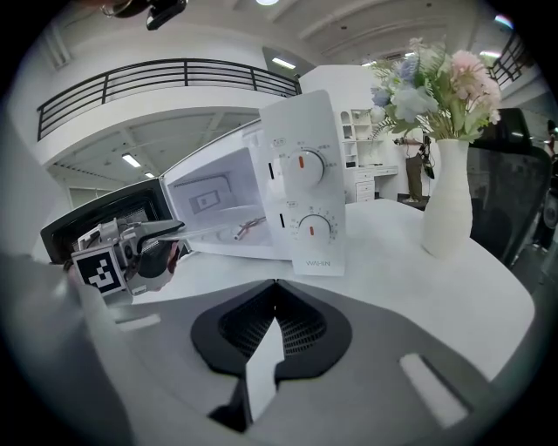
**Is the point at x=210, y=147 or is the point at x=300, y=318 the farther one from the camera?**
The point at x=210, y=147.

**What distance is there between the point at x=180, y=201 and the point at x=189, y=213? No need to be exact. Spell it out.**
Five centimetres.

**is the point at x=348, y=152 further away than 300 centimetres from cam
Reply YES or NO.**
NO.

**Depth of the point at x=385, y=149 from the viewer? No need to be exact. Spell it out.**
Two hundred nine centimetres.

